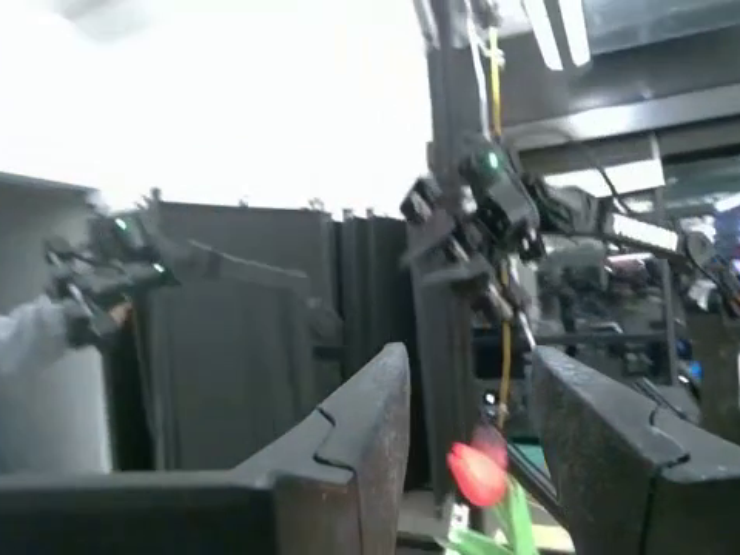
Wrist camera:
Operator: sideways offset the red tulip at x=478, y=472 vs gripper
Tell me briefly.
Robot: 24 millimetres to the right, roughly.
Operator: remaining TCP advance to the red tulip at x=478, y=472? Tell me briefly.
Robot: About 185 millimetres, forward only.
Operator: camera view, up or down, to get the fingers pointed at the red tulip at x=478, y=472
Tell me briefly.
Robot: Move down in the image.
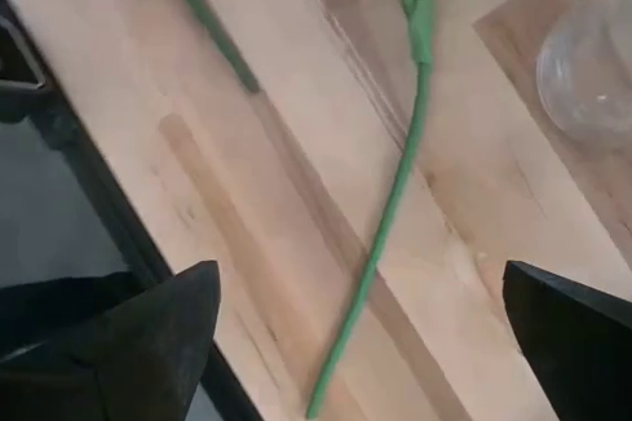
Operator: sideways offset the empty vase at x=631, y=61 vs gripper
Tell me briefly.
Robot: 103 millimetres to the right, roughly.
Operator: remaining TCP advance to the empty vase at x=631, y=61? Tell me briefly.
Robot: About 69 millimetres, forward only.
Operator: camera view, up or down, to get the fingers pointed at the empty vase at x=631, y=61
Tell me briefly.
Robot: Move up in the image.
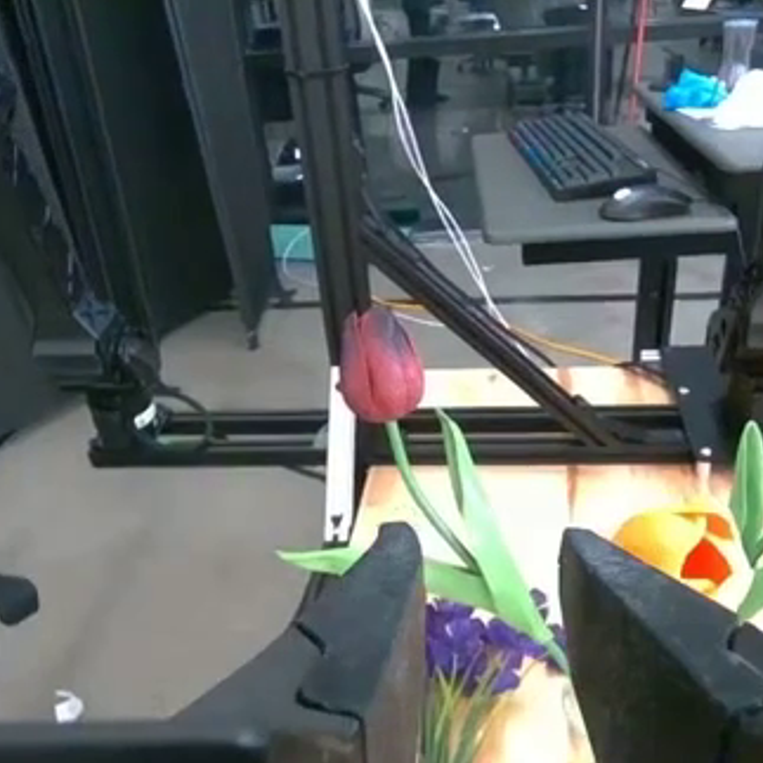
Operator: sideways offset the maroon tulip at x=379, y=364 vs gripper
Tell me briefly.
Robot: 31 millimetres to the left, roughly.
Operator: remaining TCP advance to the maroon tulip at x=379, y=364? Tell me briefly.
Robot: About 192 millimetres, forward only.
